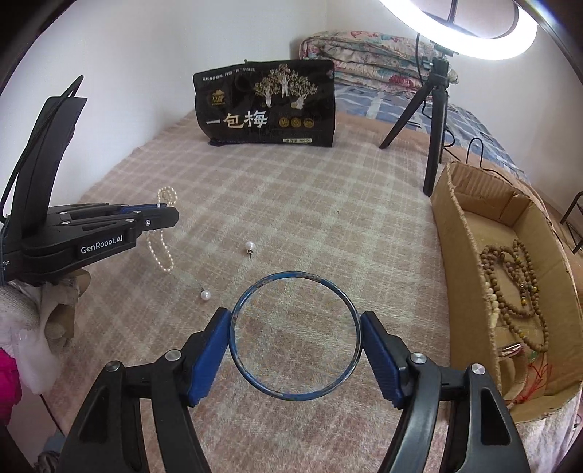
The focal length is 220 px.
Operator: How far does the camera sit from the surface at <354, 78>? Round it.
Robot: 78 centimeters.
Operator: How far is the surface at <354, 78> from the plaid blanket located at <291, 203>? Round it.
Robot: 97 centimeters.
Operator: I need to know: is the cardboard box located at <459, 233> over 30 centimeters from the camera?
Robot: No.
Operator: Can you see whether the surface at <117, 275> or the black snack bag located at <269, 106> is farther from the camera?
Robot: The black snack bag located at <269, 106>.
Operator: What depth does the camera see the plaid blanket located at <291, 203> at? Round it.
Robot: 24 centimeters.
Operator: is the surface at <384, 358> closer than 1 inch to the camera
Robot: No.
